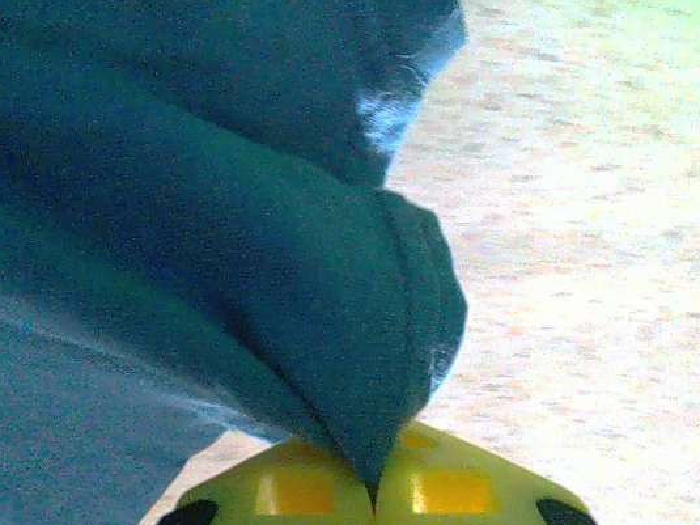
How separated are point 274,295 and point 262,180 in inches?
1.12

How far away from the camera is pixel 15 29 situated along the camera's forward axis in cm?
11.0

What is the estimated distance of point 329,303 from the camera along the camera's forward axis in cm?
12.3

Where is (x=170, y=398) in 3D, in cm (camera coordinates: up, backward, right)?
(-3.7, -14.2, -4.9)

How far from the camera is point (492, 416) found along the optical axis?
18.9cm

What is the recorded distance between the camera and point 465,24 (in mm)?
133

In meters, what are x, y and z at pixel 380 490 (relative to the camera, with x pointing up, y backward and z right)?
(-0.029, -0.066, 0.004)

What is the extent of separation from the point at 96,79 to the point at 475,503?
0.380 ft

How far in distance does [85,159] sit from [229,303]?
0.047 metres

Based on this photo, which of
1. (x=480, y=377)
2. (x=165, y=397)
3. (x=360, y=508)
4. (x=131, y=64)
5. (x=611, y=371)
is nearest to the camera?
(x=360, y=508)

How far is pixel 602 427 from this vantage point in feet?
0.698

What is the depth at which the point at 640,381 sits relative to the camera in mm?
210

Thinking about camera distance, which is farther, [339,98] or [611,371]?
[611,371]

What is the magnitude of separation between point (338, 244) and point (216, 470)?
3.28 inches

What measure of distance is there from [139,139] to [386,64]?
63mm

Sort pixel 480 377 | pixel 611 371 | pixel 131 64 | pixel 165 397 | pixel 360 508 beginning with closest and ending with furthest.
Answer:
pixel 360 508 → pixel 131 64 → pixel 165 397 → pixel 480 377 → pixel 611 371

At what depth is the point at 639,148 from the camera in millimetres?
167

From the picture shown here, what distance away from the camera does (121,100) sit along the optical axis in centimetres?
11.9

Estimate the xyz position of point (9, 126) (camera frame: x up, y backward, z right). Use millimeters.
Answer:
(30, -113, -74)

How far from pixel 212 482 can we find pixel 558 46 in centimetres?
14.2

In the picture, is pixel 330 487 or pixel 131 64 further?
pixel 131 64

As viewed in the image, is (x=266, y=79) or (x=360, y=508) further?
(x=266, y=79)

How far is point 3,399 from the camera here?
0.440 feet
